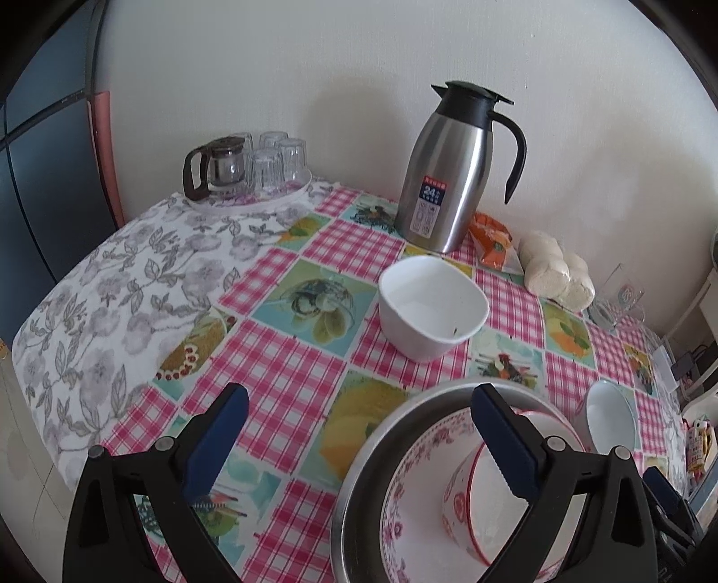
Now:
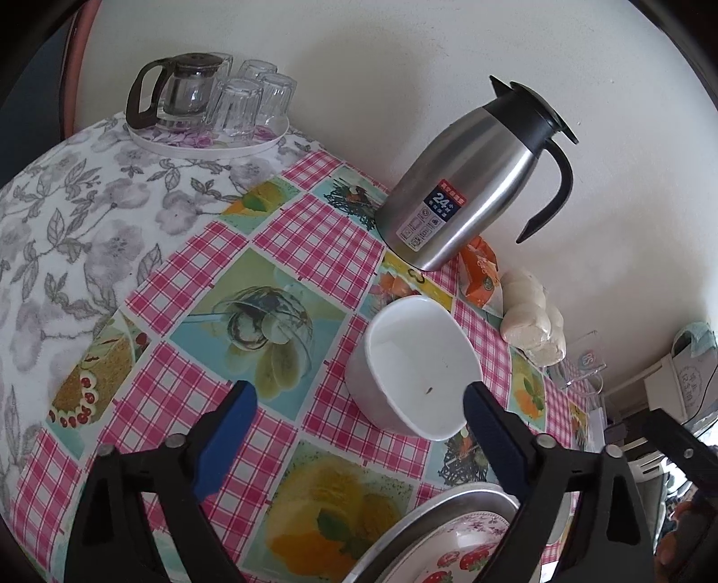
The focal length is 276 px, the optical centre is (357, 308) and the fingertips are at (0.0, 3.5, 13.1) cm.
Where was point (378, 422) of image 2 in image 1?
[413, 355]
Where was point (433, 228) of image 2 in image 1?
[433, 214]
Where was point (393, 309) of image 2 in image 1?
[398, 266]
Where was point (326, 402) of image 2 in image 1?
[368, 344]
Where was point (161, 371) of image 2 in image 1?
[246, 336]
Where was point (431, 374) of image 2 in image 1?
[453, 316]
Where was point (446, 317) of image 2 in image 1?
[450, 268]
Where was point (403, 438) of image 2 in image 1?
[438, 367]
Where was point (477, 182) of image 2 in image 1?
[453, 168]
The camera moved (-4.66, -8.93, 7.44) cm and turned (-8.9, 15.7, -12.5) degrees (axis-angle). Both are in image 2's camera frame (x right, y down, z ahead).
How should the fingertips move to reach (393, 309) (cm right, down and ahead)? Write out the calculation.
In image 1: (398, 266)
Lens distortion: small
Without the rotation = (398, 266) rotated by (8.9, -15.7, 12.5) degrees = (336, 223)
Disparity in y = 223 - 309 = -86 px
Pixels from centre = 223 - 308 = -85 px
Depth = (focal length * move down - pixels from centre * move ahead) / disparity = (276 * (-8.93) - (-85) * 7.44) / (-86) = (-2464.68 - (-632.4)) / (-86) = -1832.28 / (-86) = 21.3 cm
Right of the camera = (x - centre x) * depth / focal length = (393 - 357) * 21.3 / 276 = 2.8 cm
Down from the camera = (y - centre y) * depth / focal length = (309 - 308) * 21.3 / 276 = 0.1 cm
Offset = (right, down, depth) - fingertips = (2.8, 0.1, 21.3) - (0.0, 3.5, 13.1) = (2.8, -3.4, 8.2) cm
Between the fingers? no
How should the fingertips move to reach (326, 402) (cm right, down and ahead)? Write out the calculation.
In image 1: (368, 344)
Lens distortion: small
Without the rotation = (368, 344) rotated by (8.9, -15.7, 12.5) degrees = (288, 295)
Disparity in y = 295 - 402 = -107 px
Pixels from centre = 295 - 308 = -13 px
Depth = (focal length * move down - pixels from centre * move ahead) / disparity = (276 * (-8.93) - (-13) * 7.44) / (-107) = (-2464.68 - (-96.72)) / (-107) = -2367.96 / (-107) = 22.1 cm
Right of the camera ≈ -2.6 cm
Down from the camera ≈ 7.8 cm
Offset = (right, down, depth) - fingertips = (-2.6, 7.8, 22.1) - (0.0, 3.5, 13.1) = (-2.6, 4.3, 9.0) cm
Between the fingers? no
